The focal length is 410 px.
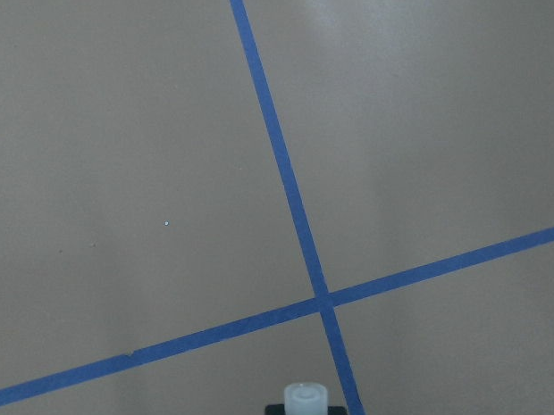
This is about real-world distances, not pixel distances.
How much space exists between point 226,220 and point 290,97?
0.11m

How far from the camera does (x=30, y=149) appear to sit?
0.976 feet

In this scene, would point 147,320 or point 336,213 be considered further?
point 336,213

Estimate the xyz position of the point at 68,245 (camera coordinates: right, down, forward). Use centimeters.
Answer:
(-14.4, 2.7, 28.7)

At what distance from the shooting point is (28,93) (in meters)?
0.30

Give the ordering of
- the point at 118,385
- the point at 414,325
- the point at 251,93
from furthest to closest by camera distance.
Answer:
1. the point at 251,93
2. the point at 414,325
3. the point at 118,385

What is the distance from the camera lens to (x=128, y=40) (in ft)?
1.05

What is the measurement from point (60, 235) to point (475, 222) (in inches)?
11.84

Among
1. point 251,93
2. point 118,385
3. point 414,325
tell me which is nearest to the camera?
point 118,385

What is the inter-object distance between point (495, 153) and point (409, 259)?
0.11 meters

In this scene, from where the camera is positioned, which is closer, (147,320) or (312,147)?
(147,320)

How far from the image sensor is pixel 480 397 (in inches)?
11.31

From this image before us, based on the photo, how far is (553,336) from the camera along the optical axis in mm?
299

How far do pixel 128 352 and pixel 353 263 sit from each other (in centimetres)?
16.6

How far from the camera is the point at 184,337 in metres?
0.28

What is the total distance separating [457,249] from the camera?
0.31m

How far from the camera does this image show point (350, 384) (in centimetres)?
28.3

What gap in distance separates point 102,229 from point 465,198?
0.27 metres

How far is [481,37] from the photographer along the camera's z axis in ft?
1.12

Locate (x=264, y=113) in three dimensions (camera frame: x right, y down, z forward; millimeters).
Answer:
(-10, -72, 316)

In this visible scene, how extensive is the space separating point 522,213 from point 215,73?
0.26 metres

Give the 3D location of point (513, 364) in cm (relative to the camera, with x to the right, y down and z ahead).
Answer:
(16.8, 11.2, 29.3)

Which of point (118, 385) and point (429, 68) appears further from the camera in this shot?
point (429, 68)
